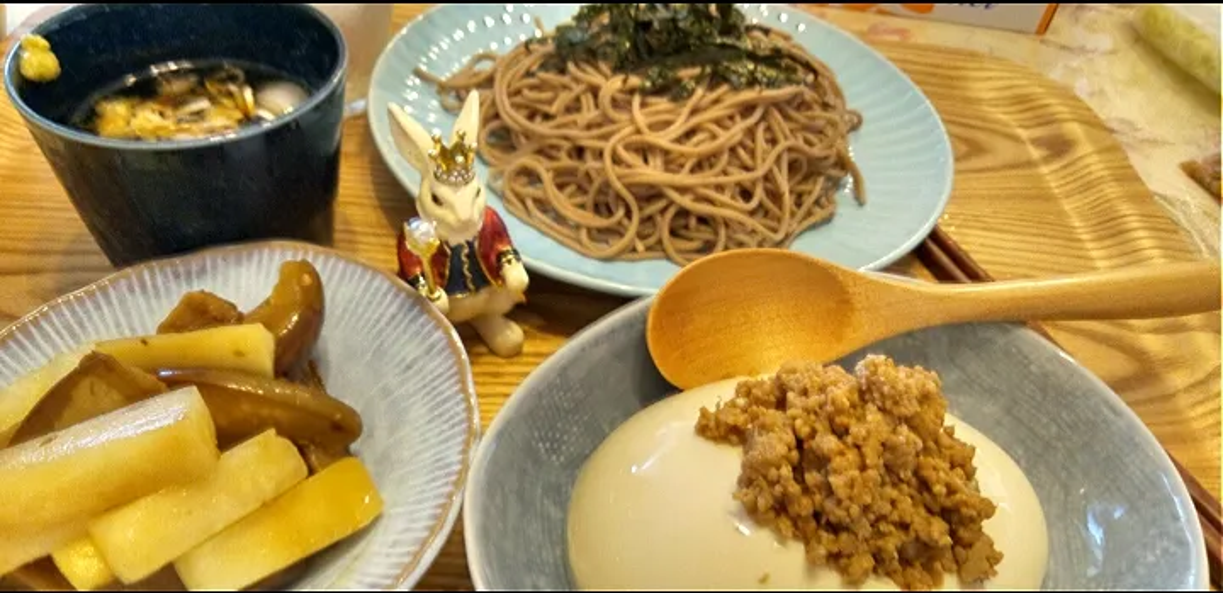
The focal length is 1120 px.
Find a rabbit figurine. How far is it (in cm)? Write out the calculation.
Position in the image: (457, 231)
Edge pixels: (403, 109), (498, 354)
Span in pixels = √((498 - 403)² + (354 - 109)²) = 263 px
True span ≈ 6.8 cm
Distance = focal length · true span / span in pixels = 1120 · 6.8 / 263 = 29.0 cm
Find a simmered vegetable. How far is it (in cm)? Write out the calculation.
Position in the image: (269, 408)
Edge pixels: (158, 378), (360, 432)
Span in pixels = √((360 - 158)² + (432 - 378)²) = 209 px
True span ≈ 4.7 cm
Distance = focal length · true span / span in pixels = 1120 · 4.7 / 209 = 25.2 cm
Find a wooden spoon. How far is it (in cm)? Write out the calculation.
Position in the image: (870, 306)
Edge pixels: (646, 327), (1217, 286)
Span in pixels = √((1217 - 646)² + (327 - 286)²) = 572 px
True span ≈ 14.7 cm
Distance = focal length · true span / span in pixels = 1120 · 14.7 / 572 = 28.8 cm
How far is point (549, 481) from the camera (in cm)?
26.2
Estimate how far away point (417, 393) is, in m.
0.27
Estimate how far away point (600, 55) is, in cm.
41.7
